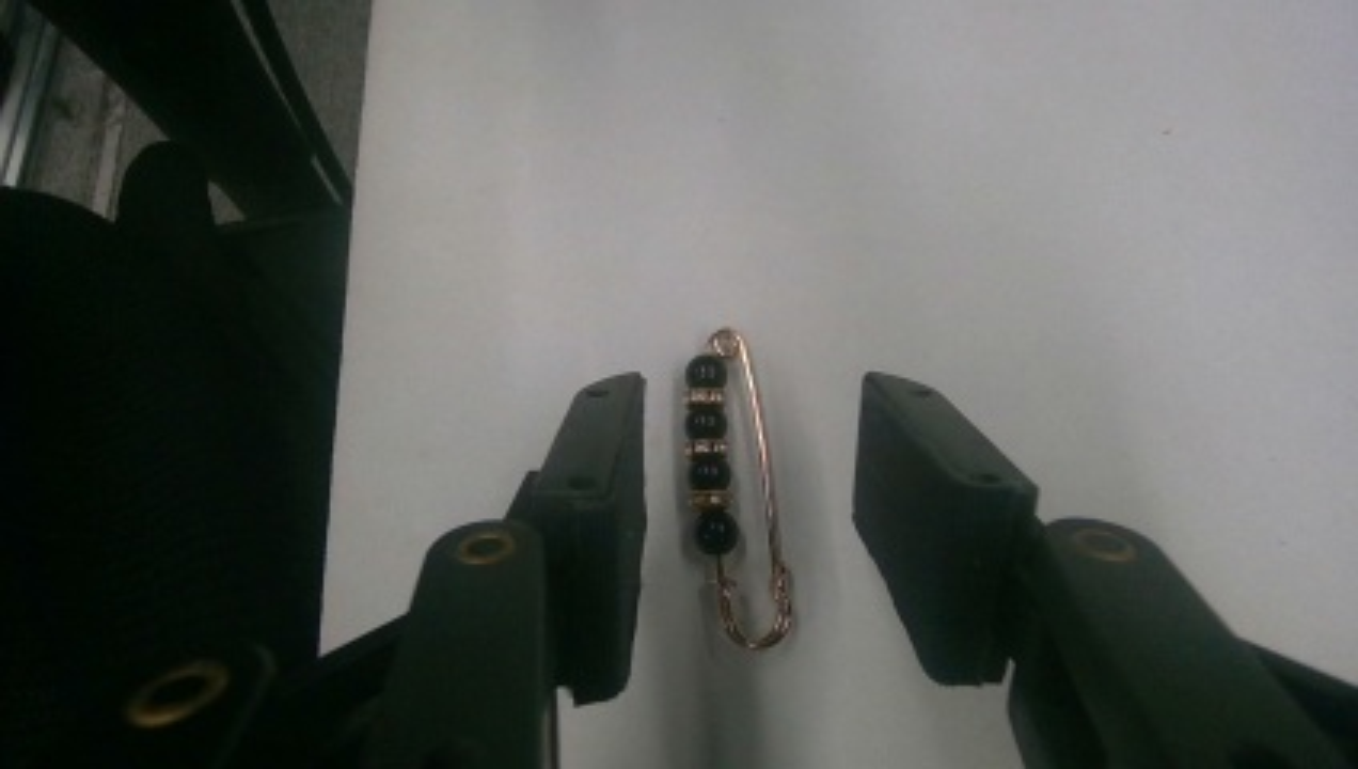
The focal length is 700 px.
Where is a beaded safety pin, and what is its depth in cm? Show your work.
Pixel: (706, 376)
Edges: (689, 497), (774, 483)
Size in the image = √((774 - 689)² + (497 - 483)²) = 86 px
Actual size ≈ 1.6 cm
Depth = focal length · actual size / size in the image = 700 · 1.6 / 86 = 13.0 cm
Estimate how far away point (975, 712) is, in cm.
11.4
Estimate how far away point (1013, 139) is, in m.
0.145
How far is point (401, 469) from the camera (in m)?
0.127
